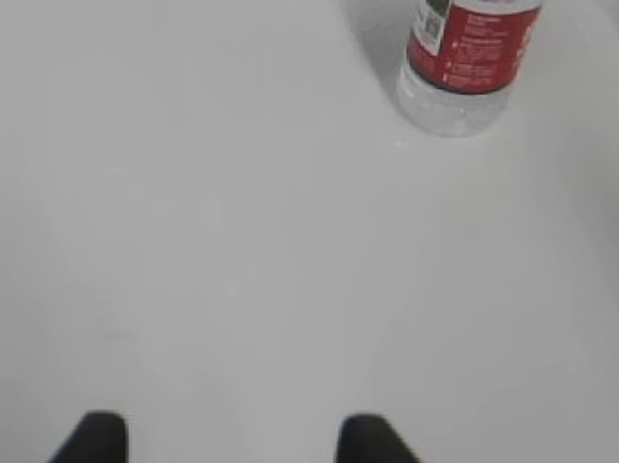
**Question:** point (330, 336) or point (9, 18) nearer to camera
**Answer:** point (330, 336)

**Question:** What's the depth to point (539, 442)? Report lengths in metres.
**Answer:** 0.378

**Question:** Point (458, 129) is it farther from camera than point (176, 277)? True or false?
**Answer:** True

